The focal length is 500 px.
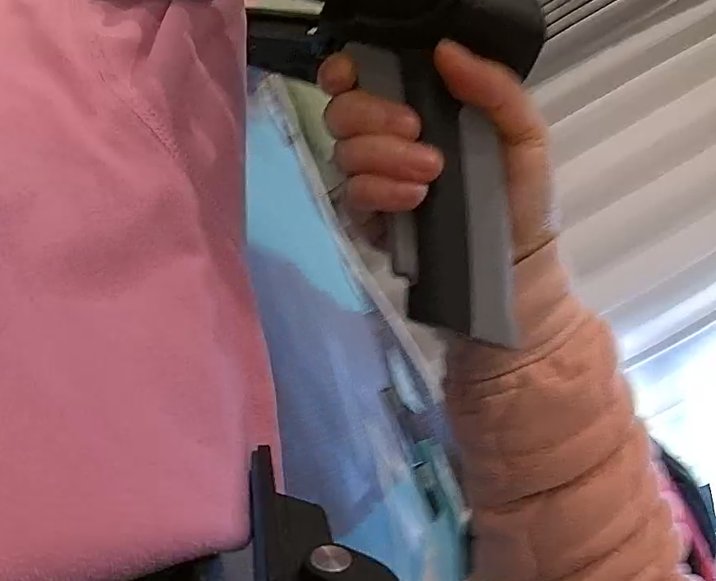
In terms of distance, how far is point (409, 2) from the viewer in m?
0.158

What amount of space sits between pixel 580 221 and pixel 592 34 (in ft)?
1.658

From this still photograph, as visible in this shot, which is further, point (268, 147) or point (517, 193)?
point (268, 147)

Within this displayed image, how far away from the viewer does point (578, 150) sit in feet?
3.794

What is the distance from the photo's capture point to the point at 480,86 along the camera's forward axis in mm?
173

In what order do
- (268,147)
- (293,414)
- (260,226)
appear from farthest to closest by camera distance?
1. (268,147)
2. (260,226)
3. (293,414)

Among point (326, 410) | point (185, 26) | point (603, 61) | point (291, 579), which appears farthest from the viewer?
point (603, 61)

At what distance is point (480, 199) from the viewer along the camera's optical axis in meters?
0.184

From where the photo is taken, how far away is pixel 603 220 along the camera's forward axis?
115.5 centimetres

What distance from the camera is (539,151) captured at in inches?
7.55

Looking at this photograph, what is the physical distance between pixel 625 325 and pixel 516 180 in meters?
1.153

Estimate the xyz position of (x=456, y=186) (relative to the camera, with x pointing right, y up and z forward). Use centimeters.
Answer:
(3.8, 3.9, 18.3)

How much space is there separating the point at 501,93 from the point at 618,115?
119.0 cm

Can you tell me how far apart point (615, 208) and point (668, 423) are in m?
0.567

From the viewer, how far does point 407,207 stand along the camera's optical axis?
0.616ft

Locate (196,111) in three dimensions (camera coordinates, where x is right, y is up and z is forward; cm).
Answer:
(-5.7, 6.8, 17.1)

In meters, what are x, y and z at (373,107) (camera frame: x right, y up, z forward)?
(0.008, 0.070, 0.182)

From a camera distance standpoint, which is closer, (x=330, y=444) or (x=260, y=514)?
(x=260, y=514)

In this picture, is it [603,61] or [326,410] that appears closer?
[326,410]

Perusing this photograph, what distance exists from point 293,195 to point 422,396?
332 mm

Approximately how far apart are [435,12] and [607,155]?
1.180 meters

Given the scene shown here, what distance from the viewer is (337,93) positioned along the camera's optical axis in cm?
19.1

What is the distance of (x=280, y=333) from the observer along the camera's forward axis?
26.4cm
